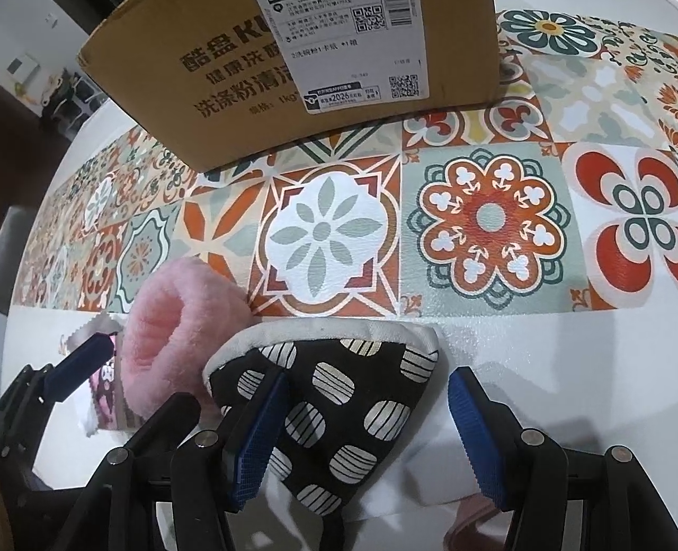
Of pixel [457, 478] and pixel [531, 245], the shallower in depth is pixel [457, 478].
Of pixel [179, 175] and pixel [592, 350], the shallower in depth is pixel [592, 350].
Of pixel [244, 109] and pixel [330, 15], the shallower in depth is pixel [330, 15].
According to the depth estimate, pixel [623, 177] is 120 mm from the camera.
